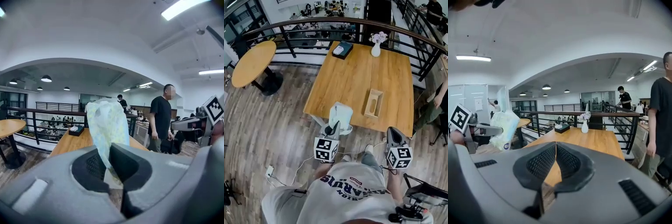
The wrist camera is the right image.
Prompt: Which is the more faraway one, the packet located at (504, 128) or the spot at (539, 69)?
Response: The spot at (539, 69).

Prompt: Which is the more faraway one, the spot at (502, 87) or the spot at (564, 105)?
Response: The spot at (564, 105).

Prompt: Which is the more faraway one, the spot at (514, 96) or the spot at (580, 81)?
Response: The spot at (580, 81).

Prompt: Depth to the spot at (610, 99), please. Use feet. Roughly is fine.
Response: 20 ft.

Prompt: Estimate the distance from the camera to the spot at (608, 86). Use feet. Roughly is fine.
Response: 18 ft.

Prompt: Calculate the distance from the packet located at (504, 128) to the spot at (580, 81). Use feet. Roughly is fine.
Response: 24 ft.

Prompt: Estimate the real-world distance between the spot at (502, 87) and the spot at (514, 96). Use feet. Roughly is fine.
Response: 9 ft.

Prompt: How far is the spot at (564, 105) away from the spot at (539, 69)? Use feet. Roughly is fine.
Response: 21 ft.

